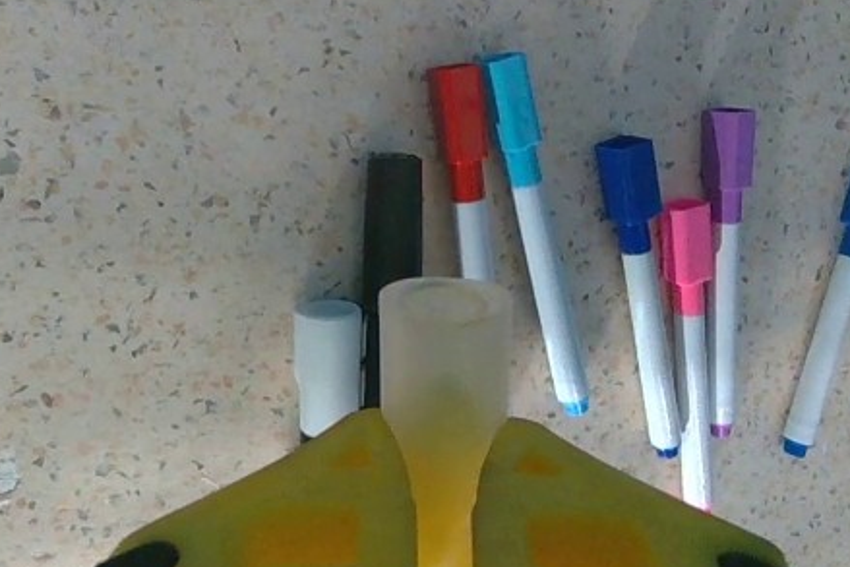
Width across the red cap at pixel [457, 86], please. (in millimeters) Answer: approx. 12 mm
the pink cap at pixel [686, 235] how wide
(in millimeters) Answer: approx. 16 mm
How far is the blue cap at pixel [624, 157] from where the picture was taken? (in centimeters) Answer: approx. 20.9 cm
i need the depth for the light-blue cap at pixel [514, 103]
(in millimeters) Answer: approx. 192 mm
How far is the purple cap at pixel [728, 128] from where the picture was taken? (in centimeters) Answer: approx. 22.3 cm
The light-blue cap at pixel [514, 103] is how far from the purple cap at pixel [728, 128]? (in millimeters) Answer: approx. 74 mm
